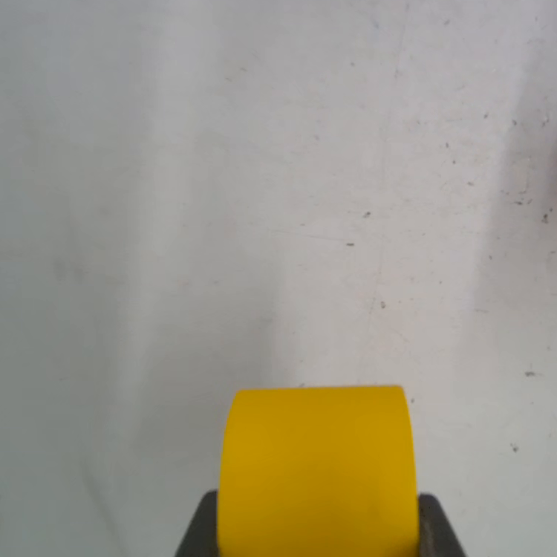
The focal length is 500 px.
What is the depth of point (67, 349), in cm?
17.6
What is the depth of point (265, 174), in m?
0.156
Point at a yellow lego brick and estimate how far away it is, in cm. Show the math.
Location: (319, 466)
Endpoints: (217, 532), (417, 532)
Apparent size = 417 - 217 = 200 px
Real size ≈ 3.2 cm
Distance from the camera = focal length × real size / apparent size = 500 × 3.2 / 200 = 8.0 cm
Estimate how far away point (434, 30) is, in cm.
14.4
